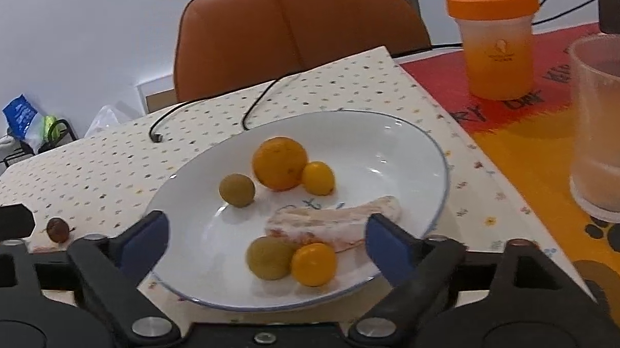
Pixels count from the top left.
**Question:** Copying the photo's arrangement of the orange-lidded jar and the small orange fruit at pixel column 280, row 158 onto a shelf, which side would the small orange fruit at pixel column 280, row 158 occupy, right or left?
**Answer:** Left.

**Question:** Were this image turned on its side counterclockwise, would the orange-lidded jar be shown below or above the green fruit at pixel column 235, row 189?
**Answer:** Above.

